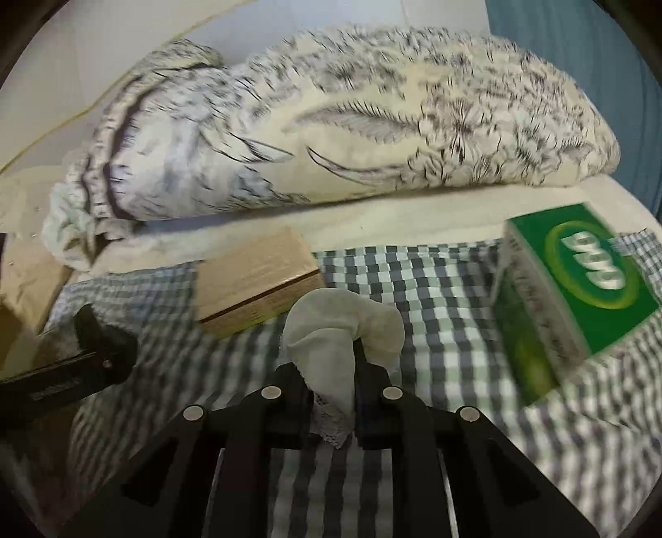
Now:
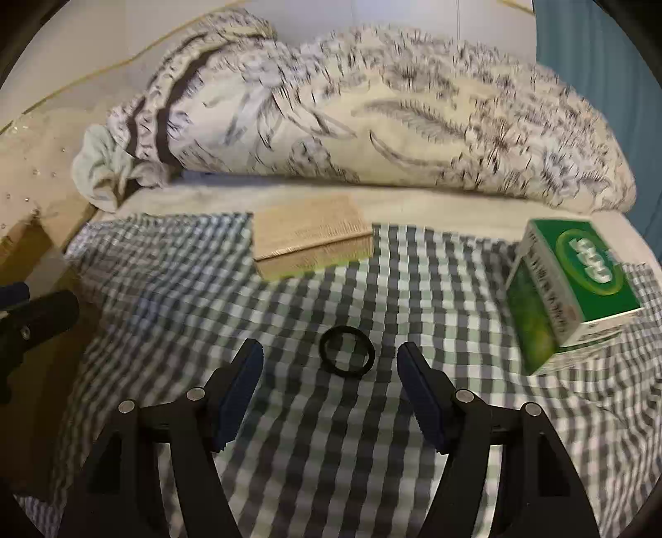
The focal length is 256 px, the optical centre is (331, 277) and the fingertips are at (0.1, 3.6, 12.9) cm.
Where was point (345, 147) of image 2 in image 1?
[283, 171]
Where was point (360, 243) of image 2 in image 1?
[307, 283]
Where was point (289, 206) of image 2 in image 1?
[231, 251]
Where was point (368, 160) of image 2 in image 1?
[312, 180]
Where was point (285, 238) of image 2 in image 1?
[228, 291]
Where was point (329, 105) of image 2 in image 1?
[258, 128]
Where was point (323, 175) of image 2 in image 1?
[271, 204]
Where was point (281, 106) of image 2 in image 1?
[210, 140]
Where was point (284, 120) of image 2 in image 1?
[215, 155]
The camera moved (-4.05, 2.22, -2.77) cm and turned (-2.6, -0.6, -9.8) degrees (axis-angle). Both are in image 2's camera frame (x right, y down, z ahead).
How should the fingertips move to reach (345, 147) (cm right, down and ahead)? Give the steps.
Same point in image 1: (283, 171)
Lens distortion: too large to triangulate
Depth by eye ≈ 25.9 cm
Right of the camera ≈ 1.6 cm
Down from the camera ≈ -14.5 cm
Offset = (right, down, depth) - fingertips = (1.6, -14.5, 25.9) - (0.1, 3.6, 12.9) = (1.5, -18.1, 13.0) cm
Between the fingers? no
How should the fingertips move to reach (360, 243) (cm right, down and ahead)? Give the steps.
Same point in image 1: (307, 283)
Lens distortion: small
Without the rotation = (307, 283) rotated by (2.6, 0.6, 9.8) degrees = (310, 267)
Disparity in x = 310 - 360 = -50 px
Pixels from centre = 310 - 331 = -21 px
Depth = (focal length * move right - pixels from centre * move ahead) / disparity = (256 * (-4.05) - (-21) * (-2.77)) / (-50) = (-1036.8 - 58.17) / (-50) = -1094.97 / (-50) = 21.9 cm
Right of the camera = (x - centre x) * depth / focal length = (360 - 331) * 21.9 / 256 = 2.5 cm
Down from the camera = (y - centre y) * depth / focal length = (243 - 277) * 21.9 / 256 = -2.9 cm
Offset = (right, down, depth) - fingertips = (2.5, -2.9, 21.9) - (0.1, 3.6, 12.9) = (2.4, -6.5, 9.0) cm
Between the fingers? no
